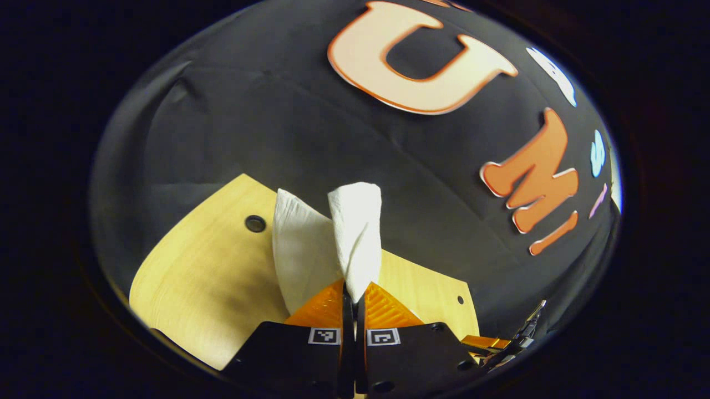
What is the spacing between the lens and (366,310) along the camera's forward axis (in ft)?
0.294

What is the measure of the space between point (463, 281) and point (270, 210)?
92.3 centimetres

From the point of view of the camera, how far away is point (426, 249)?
1.791ft

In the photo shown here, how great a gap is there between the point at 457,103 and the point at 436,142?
4.05 inches

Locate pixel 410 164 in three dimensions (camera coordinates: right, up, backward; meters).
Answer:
(0.114, 0.090, -0.351)

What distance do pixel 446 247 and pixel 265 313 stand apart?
0.561 meters

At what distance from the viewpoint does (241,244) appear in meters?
0.329

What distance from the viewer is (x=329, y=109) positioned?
302 millimetres

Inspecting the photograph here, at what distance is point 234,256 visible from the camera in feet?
0.981

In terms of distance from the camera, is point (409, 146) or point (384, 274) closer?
point (409, 146)

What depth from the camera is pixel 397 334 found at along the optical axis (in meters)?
0.058

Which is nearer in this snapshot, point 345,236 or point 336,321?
point 336,321

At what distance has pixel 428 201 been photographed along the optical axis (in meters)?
0.408

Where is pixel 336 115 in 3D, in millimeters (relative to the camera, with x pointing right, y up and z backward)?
(-36, 193, -309)

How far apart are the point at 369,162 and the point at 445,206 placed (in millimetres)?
228

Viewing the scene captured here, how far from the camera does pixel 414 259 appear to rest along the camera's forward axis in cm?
59.9
